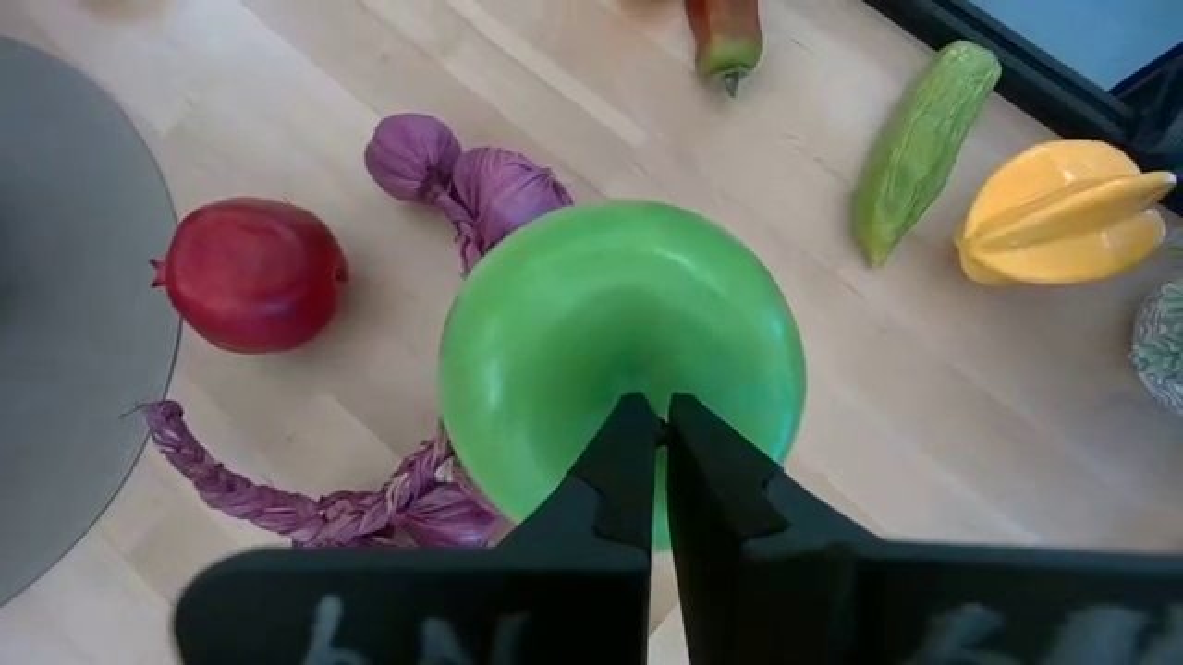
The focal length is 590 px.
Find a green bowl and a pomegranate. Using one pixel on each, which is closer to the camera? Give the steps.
Green bowl: pixel (621, 303), depth ≈ 11.1 cm
Pomegranate: pixel (252, 270), depth ≈ 27.1 cm
Comparison: 11.1 < 27.1
Closer to the camera: green bowl
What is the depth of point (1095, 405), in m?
0.312
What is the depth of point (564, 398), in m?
0.111
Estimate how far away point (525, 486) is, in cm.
11.2
